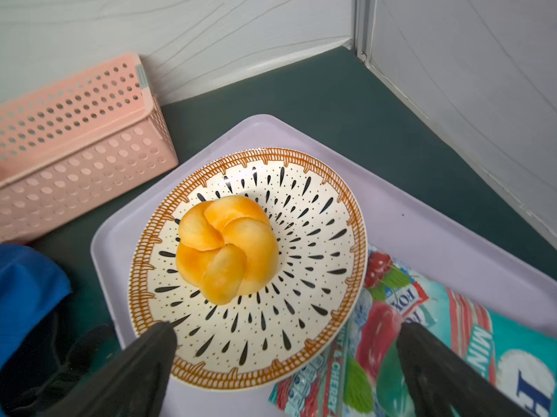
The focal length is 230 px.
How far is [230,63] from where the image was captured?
447mm

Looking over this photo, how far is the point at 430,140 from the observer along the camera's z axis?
0.291 meters

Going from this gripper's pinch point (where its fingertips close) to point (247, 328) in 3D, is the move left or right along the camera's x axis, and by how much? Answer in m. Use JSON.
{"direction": "left", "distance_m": 0.027}

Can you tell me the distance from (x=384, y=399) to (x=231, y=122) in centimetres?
36.4

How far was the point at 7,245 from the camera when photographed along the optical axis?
243mm

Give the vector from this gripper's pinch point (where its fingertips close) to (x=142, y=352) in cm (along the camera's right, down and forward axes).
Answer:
(-4.6, -0.5, -1.9)

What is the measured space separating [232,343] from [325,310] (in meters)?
0.074

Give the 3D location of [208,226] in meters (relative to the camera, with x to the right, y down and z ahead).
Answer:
(-0.064, 0.015, 0.219)

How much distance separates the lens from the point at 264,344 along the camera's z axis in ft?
0.566

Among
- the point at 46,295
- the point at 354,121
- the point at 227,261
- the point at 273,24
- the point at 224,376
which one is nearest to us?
the point at 224,376

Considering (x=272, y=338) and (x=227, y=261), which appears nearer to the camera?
(x=272, y=338)

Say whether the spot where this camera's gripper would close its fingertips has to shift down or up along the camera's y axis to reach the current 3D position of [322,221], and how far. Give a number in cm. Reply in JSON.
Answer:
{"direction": "up", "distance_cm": 3.7}

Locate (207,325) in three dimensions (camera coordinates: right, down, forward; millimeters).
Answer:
(-57, 88, 193)

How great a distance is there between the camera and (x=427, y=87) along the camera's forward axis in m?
0.341

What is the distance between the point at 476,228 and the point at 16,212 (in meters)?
0.511

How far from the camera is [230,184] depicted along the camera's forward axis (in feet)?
0.899

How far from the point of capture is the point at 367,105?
34.7cm

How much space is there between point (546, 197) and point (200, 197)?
35.6cm

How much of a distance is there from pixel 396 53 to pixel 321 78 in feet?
0.427

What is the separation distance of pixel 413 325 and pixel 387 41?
1.548 feet

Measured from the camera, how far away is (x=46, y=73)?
40.3 centimetres

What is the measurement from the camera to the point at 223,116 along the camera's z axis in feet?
1.291

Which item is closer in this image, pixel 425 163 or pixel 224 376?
pixel 224 376

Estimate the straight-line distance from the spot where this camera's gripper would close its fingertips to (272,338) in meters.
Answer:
0.090

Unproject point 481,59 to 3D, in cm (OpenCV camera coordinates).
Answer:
(23.0, -15.8, 25.6)

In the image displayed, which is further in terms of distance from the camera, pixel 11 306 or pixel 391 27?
pixel 391 27

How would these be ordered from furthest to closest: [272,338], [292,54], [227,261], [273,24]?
[292,54], [273,24], [227,261], [272,338]
